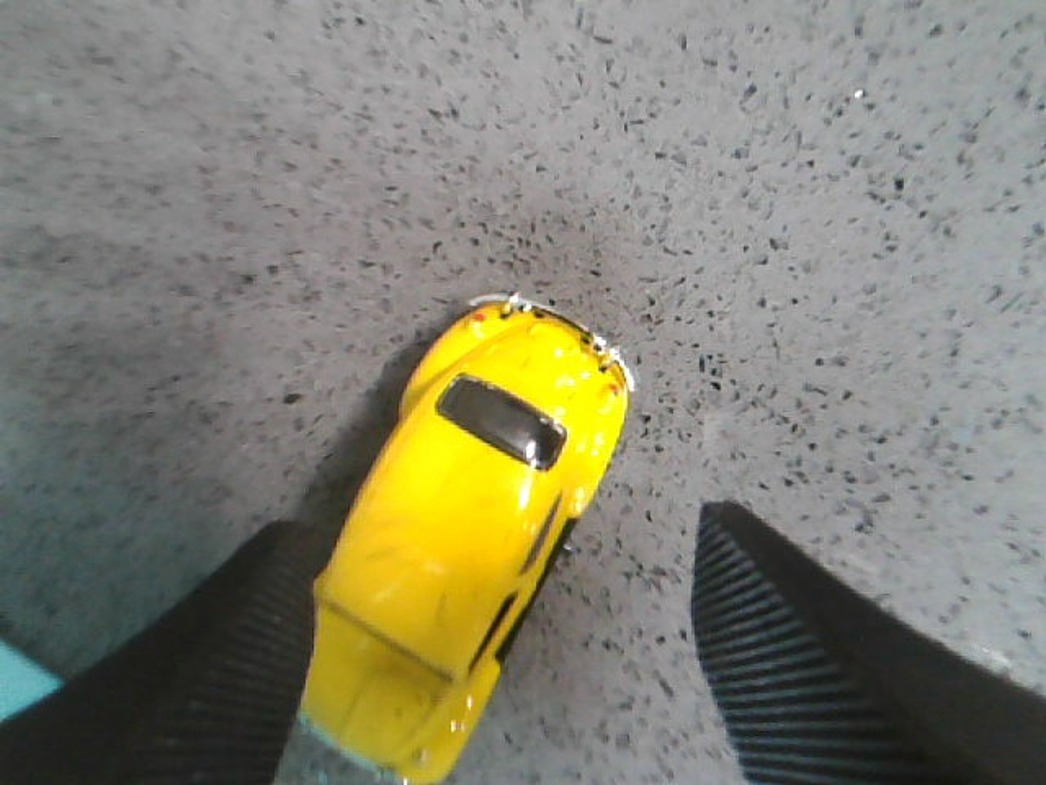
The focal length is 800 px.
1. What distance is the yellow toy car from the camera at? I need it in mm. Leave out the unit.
158
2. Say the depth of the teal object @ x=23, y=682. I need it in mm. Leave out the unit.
213
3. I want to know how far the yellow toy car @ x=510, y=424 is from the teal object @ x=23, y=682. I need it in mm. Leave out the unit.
159
